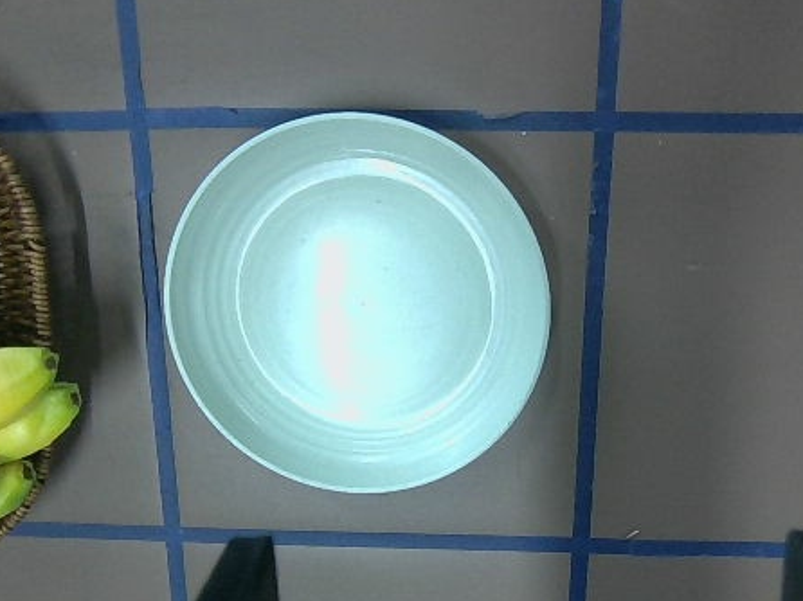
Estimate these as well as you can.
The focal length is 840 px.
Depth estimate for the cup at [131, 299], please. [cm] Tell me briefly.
This photo doesn't show any cup.

Is a pale mint plate in the frame?
Yes

